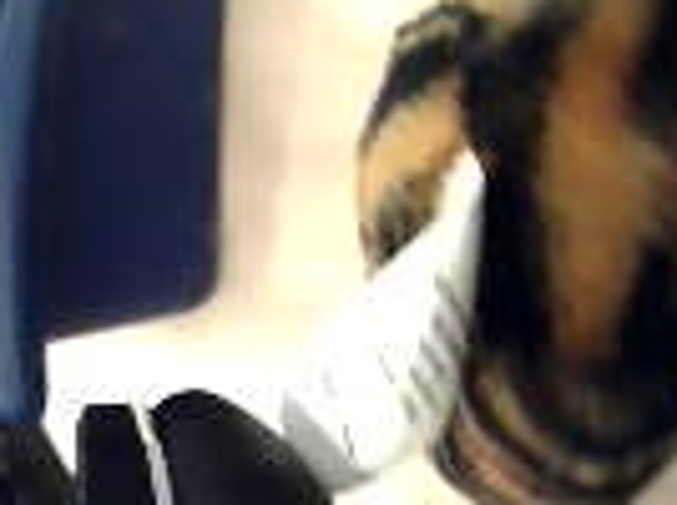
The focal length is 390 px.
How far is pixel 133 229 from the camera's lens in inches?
4.26

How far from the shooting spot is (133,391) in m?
0.174

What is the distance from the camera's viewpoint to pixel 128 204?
0.346 ft

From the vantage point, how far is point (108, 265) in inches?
3.92

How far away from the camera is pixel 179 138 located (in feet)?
0.411

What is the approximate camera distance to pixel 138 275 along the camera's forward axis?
4.39 inches

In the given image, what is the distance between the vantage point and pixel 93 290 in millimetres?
95

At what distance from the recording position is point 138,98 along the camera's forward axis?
10.6 cm
